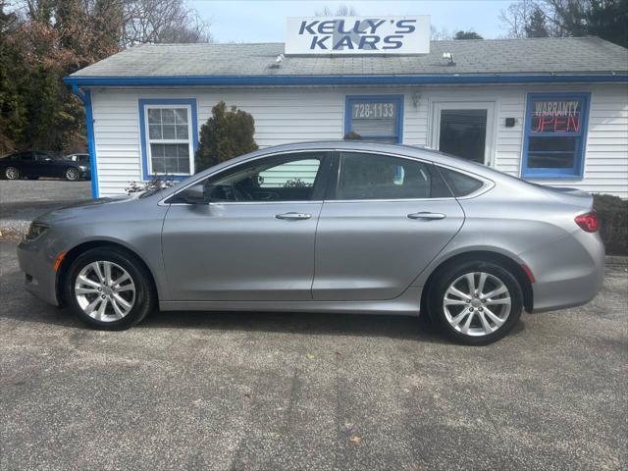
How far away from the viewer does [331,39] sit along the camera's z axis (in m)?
10.7

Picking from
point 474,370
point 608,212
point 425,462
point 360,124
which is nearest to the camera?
point 425,462

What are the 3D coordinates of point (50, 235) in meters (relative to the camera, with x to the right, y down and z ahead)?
(-2.26, 0.00, 4.47)

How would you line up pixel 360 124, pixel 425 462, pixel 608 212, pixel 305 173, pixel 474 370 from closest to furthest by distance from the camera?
pixel 425 462 → pixel 474 370 → pixel 305 173 → pixel 608 212 → pixel 360 124

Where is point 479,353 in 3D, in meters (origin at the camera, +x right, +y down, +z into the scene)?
(1.31, 0.94, 4.13)

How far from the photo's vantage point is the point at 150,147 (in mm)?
10094

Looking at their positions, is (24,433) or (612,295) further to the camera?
(612,295)

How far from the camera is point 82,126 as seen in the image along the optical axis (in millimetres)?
32219

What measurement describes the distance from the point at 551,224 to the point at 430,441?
2.09 meters

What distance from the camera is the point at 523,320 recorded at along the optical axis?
4930 millimetres

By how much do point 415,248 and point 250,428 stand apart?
1915mm

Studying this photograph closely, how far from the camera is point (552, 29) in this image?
121 feet

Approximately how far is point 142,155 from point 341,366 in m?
7.56

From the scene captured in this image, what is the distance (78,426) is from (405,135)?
25.8 feet

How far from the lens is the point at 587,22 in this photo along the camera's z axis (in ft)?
92.0

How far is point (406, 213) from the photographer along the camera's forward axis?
4.17m

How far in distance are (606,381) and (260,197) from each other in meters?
3.01

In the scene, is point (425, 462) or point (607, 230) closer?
point (425, 462)

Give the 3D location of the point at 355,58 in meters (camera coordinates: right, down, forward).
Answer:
(0.85, -3.63, 10.69)

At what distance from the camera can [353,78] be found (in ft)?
30.0

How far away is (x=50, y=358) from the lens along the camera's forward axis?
3938mm

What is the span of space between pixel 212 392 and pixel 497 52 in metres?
9.83
